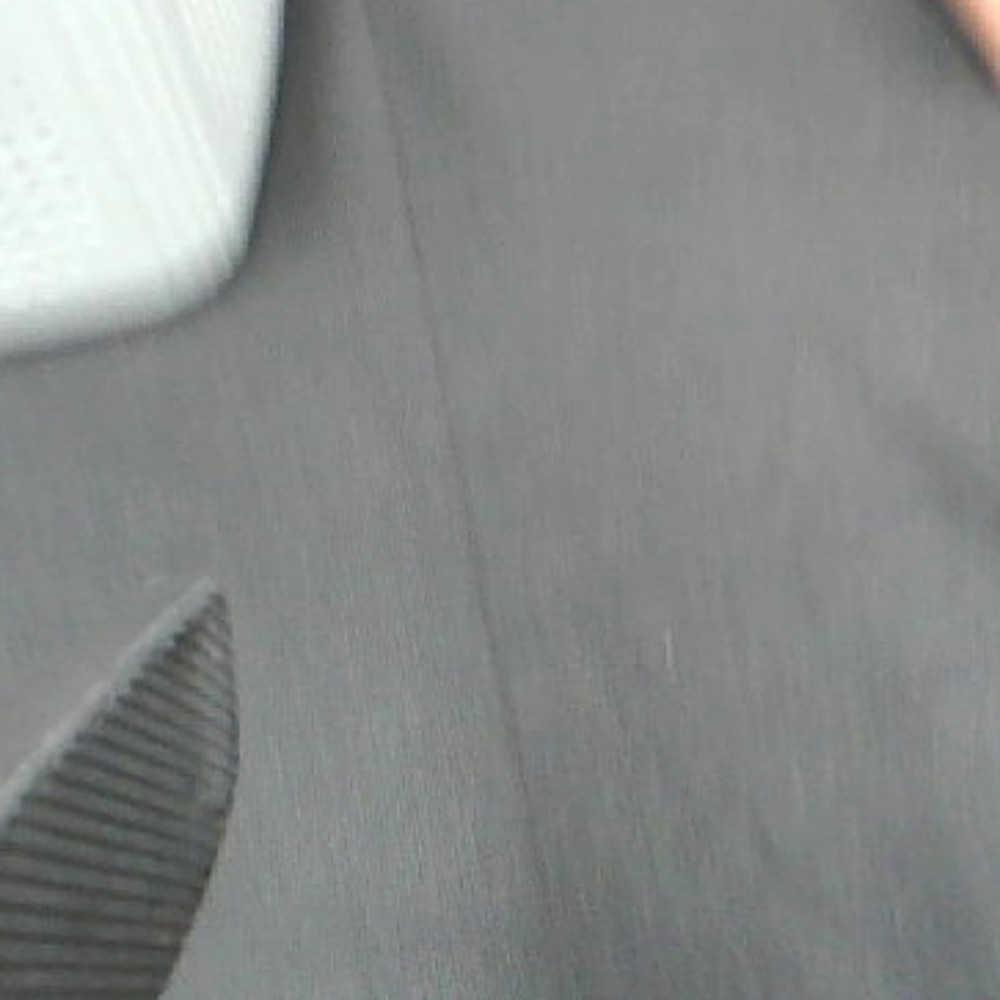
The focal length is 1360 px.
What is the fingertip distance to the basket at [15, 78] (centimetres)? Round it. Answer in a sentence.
From the end effector fingertips to the basket at [15, 78] it is 30 centimetres.

